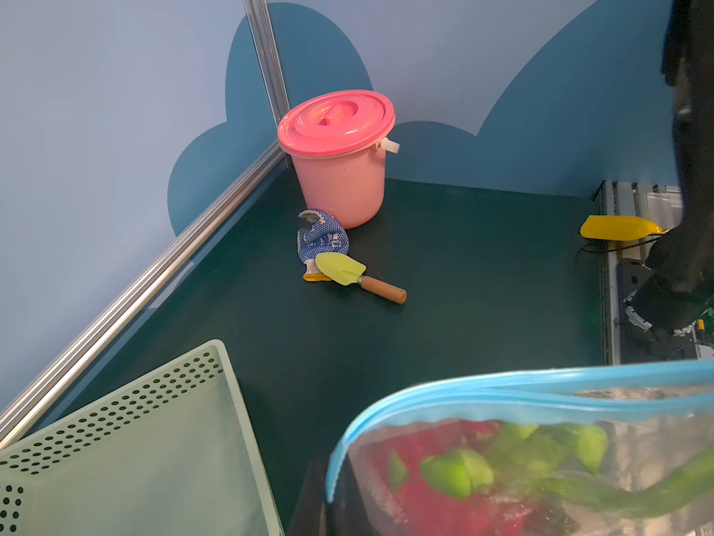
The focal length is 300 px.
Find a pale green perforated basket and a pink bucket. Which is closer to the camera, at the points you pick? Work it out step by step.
Pale green perforated basket: pixel (148, 464), depth ≈ 39.9 cm
Pink bucket: pixel (332, 132), depth ≈ 50.0 cm
Comparison: 39.9 < 50.0
Closer: pale green perforated basket
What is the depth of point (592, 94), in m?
0.52
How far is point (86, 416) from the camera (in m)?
0.38
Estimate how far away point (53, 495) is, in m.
0.39
